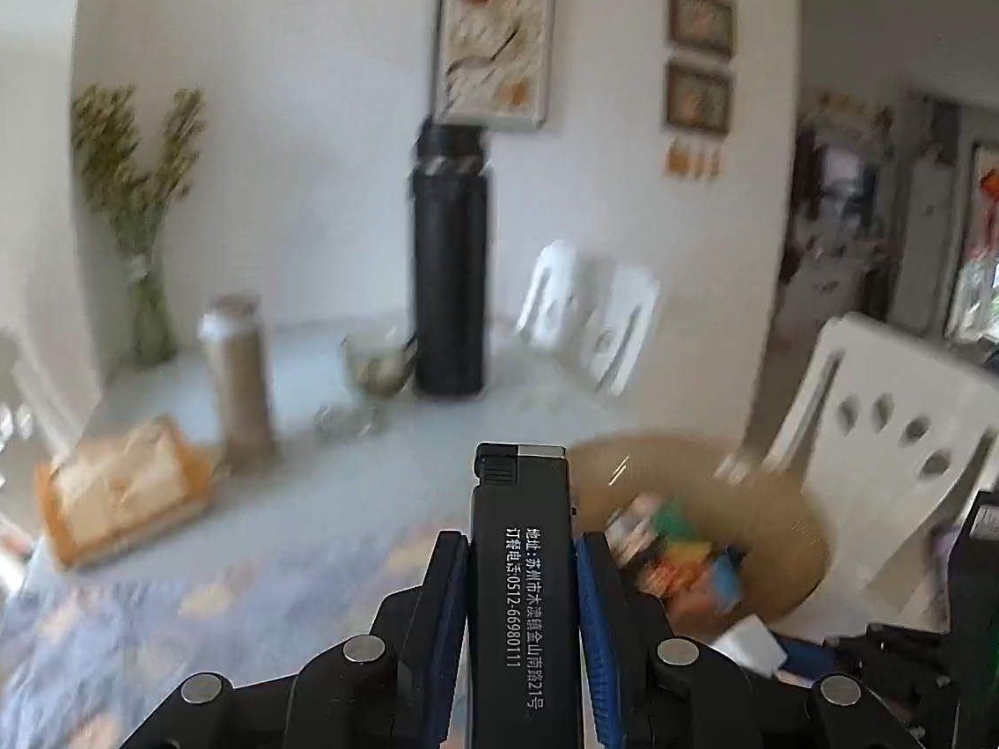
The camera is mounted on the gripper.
Would a left-to-right scan of this photo reach the beige bottle @ <241, 385> before the black lighter?
Yes
If an editor dragged the two together until they overlapped, respecting occlusion by depth, which of the black lighter or the beige bottle @ <241, 385> would get covered?
The beige bottle
If I tell you to grab whichever is farther right in the image, which do you take, the tissue pack or the tall black flask?
The tall black flask
If you nudge a selection box from the black lighter to the beige bottle @ <241, 385> on this image using arrow keys, do you press right or left?
Left
Does the tall black flask miss out on being the more distant of it and the black lighter from the lens?
No
The arm must reach the tissue pack, starting from the tall black flask; which direction across the image is that, right or left?
Left
